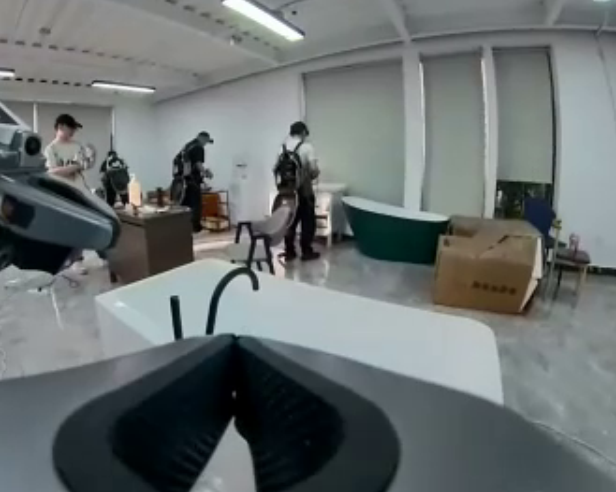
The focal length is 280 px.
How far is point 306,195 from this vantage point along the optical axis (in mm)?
3173

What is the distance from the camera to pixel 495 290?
2.216 m

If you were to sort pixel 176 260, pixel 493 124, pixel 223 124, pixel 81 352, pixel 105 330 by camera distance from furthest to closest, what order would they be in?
pixel 223 124, pixel 493 124, pixel 176 260, pixel 81 352, pixel 105 330

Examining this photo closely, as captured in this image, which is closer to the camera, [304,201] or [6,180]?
[6,180]

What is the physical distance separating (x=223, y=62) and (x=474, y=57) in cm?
382.6

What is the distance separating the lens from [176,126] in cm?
511.5

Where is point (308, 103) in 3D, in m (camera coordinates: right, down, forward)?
(0.071, -2.219, 4.137)

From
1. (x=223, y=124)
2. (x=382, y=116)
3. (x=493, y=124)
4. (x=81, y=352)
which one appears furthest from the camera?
(x=223, y=124)

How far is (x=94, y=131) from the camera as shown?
14.724ft

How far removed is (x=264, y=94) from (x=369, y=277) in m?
3.385

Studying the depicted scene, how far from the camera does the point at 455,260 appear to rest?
7.522 ft

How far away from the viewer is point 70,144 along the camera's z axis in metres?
2.014

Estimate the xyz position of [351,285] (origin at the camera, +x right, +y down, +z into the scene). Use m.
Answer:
(0.420, 0.382, 2.828)

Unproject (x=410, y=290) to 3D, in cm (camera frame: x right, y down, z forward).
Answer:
(96.6, 42.7, 271.0)

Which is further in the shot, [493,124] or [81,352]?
[493,124]

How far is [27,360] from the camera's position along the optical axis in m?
1.169

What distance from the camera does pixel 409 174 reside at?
12.228 ft

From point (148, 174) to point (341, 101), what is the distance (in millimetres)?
4490

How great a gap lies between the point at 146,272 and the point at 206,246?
1655mm

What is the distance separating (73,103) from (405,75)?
6.114 m

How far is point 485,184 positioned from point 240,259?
311.4 cm

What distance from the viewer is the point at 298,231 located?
3514 millimetres
